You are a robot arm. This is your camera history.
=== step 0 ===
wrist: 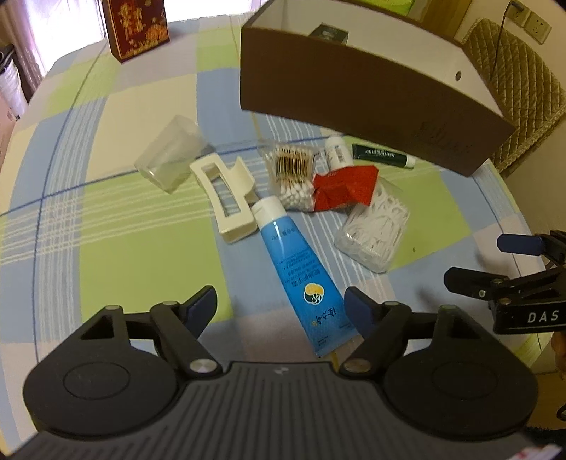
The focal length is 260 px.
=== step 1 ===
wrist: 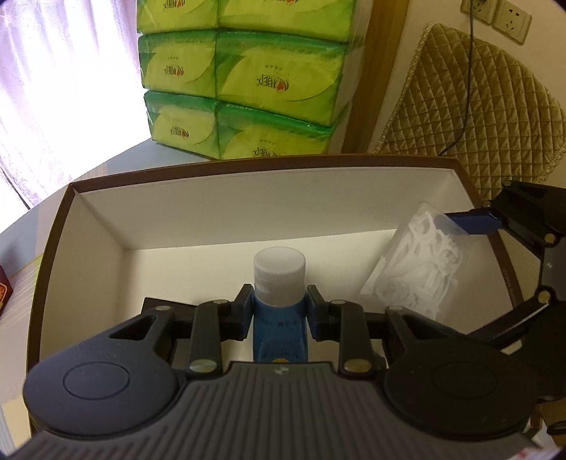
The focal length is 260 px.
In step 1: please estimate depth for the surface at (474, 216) Approximately 155 millimeters.
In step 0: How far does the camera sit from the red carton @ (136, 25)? Somewhere near 296 millimeters.
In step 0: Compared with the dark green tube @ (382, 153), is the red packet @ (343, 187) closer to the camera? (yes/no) yes
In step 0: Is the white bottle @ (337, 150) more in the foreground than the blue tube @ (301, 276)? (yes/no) no
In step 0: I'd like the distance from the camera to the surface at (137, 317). Roughly 83 millimeters.
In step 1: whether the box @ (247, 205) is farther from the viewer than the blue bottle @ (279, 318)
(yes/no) yes
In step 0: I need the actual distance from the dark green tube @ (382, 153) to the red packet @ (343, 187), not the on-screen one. 104 millimeters or so.
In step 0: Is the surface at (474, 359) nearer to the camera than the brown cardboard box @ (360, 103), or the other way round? The surface at (474, 359) sits closer.
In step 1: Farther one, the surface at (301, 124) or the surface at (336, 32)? The surface at (301, 124), I'd say.
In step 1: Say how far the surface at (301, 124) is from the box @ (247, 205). Roughly 100 millimeters in a straight line.
